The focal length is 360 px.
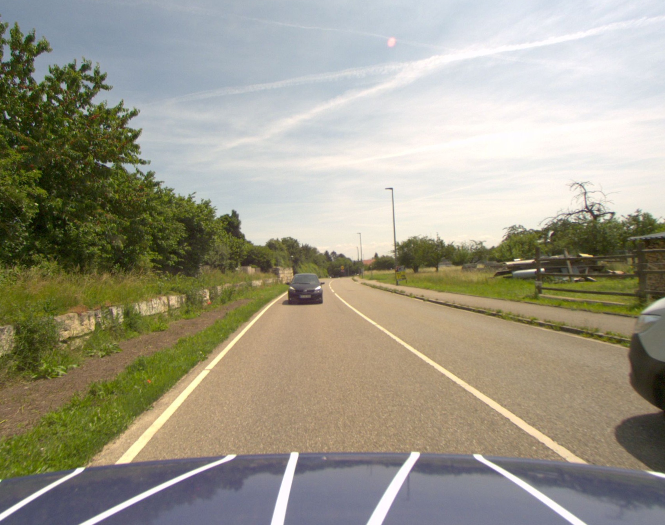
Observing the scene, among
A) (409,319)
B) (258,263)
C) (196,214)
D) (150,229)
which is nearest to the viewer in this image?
(409,319)

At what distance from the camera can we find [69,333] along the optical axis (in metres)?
6.73

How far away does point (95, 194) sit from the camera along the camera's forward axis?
1154 cm

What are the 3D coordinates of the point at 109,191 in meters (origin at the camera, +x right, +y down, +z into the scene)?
(-8.84, -2.80, 13.37)

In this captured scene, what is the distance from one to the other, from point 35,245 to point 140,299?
3.19 meters

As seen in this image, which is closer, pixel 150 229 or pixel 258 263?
pixel 150 229

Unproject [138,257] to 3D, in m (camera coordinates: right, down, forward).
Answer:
(-7.83, -0.21, 13.63)

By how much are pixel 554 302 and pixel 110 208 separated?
15.9m

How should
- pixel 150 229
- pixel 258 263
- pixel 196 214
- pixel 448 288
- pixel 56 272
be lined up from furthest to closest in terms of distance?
pixel 258 263, pixel 448 288, pixel 196 214, pixel 150 229, pixel 56 272

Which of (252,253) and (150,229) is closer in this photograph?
(150,229)

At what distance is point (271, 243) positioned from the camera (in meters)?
58.3

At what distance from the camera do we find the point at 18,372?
17.4ft

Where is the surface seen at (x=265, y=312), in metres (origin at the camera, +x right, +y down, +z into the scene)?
(-2.81, 2.08, 14.44)

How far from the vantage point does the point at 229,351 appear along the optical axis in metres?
7.43

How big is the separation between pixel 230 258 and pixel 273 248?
2756 centimetres

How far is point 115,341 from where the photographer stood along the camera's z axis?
8363 mm

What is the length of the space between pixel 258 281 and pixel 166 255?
17148mm

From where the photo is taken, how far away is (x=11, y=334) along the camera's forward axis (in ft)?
17.9

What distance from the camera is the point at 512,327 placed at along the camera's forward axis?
10.1 meters

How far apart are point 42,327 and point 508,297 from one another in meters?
15.3

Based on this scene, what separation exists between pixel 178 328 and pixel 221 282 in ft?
34.4

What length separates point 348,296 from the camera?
73.5ft

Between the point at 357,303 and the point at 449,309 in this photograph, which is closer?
the point at 449,309
